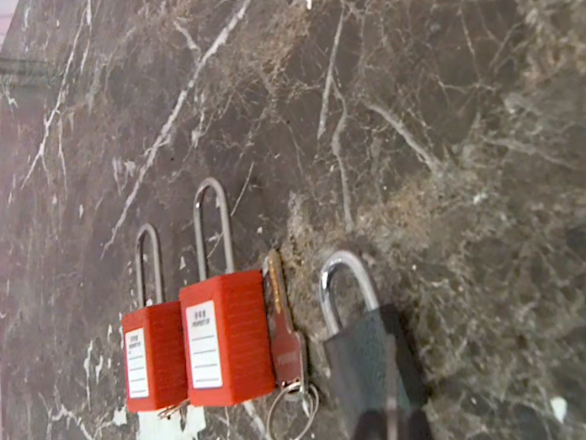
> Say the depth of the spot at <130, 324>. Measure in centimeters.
about 32.4 cm
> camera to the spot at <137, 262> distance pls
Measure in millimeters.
about 349 mm
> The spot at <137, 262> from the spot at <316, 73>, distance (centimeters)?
about 18.4 cm
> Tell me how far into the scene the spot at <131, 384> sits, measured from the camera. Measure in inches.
about 12.7 in
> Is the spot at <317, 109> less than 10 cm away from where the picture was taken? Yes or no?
no
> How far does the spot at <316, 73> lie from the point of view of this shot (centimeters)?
about 20.7 cm
